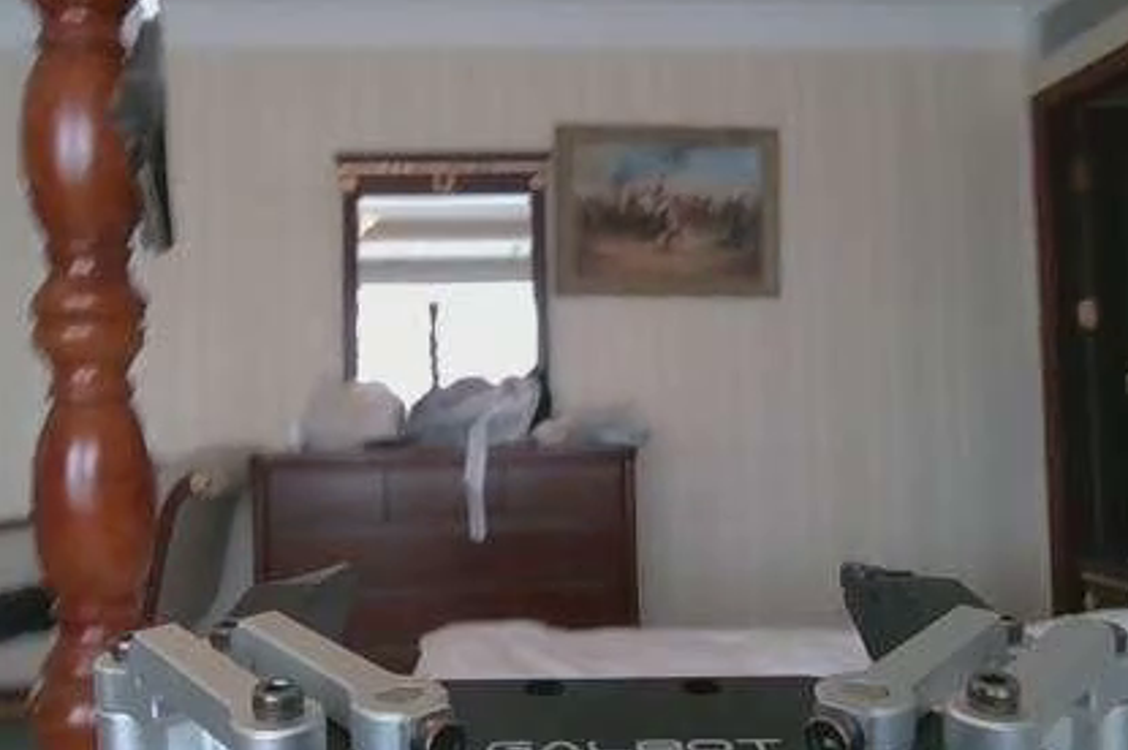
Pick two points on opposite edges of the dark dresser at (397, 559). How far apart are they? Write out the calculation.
True size: about 113.6 cm
Edges: (255, 563), (633, 553)
Size in pixels = sqrt((633 - 255)^2 + (563 - 553)^2) = 378 px
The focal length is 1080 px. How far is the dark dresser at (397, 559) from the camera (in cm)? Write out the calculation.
Distance from the camera = focal length * true size / size in pixels = 1080 * 113.6 / 378 = 324.6 cm
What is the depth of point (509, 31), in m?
3.867
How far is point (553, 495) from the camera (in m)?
3.271
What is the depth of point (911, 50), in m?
3.960
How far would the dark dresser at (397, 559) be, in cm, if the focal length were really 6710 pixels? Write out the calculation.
Distance from the camera = focal length * true size / size in pixels = 6710 * 113.6 / 378 = 2016.6 cm
